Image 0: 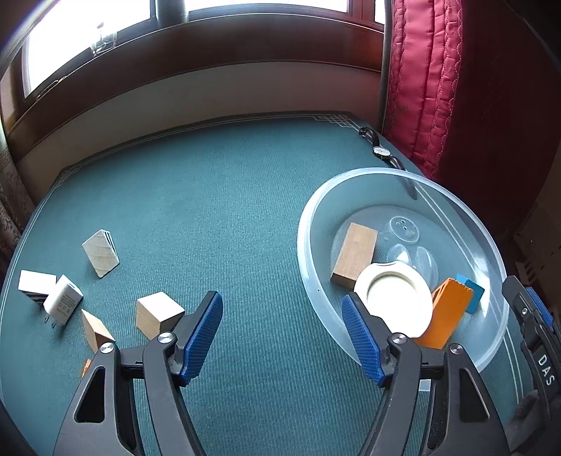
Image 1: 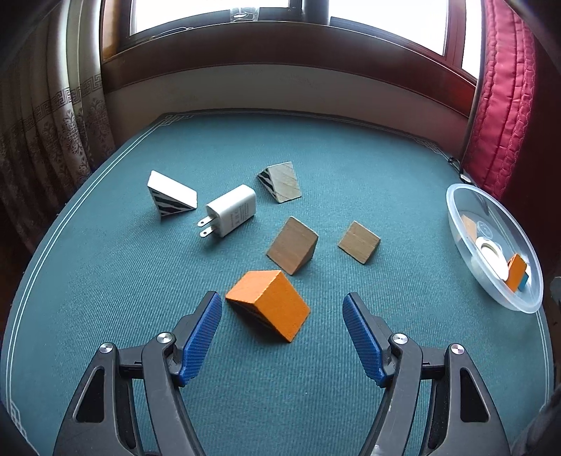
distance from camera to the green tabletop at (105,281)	0.147 metres.
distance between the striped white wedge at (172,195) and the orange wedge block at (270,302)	0.146 metres.
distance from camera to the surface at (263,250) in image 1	0.186 metres.
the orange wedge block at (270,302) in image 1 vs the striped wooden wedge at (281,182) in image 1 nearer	The orange wedge block.
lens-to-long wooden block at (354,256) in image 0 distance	0.169 metres.
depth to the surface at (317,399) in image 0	0.114 metres.
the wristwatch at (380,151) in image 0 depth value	0.307 metres.
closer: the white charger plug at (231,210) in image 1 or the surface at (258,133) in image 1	The white charger plug at (231,210) in image 1.
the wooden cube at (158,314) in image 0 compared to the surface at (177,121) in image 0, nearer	The wooden cube at (158,314) in image 0.
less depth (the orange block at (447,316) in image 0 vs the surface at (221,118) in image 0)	The orange block at (447,316) in image 0.
